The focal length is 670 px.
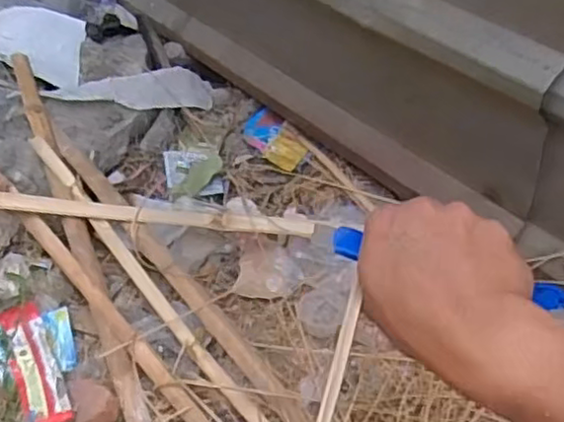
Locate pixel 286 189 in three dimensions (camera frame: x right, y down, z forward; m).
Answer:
(0.008, -0.034, 1.072)

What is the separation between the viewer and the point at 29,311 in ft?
3.008

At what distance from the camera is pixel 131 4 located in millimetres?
1326

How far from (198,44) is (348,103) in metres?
0.374

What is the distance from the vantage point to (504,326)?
0.332 metres

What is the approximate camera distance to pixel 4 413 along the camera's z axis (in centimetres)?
82.5

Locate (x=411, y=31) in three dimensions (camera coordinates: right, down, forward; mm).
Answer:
(153, -213, 790)

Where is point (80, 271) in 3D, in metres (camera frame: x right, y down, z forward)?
(-0.277, 0.083, 0.914)

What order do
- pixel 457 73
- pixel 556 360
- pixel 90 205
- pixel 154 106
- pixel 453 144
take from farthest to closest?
pixel 154 106 > pixel 90 205 > pixel 453 144 > pixel 457 73 > pixel 556 360

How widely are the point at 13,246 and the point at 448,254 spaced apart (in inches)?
30.55

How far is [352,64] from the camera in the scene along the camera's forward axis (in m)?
0.942

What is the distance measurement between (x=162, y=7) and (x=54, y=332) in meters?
0.681

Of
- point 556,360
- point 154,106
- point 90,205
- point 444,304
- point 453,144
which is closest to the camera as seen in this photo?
point 556,360

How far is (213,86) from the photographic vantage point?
4.007 ft

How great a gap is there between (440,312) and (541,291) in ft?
0.295

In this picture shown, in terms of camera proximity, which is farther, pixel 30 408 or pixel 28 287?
pixel 28 287

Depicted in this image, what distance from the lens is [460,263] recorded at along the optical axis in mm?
366

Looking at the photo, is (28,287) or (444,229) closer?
(444,229)

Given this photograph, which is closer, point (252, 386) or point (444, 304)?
point (444, 304)

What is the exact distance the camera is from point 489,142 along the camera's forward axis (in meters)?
0.821

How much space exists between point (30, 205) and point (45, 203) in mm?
22

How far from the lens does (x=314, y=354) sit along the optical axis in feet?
2.819

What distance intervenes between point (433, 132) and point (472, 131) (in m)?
0.067
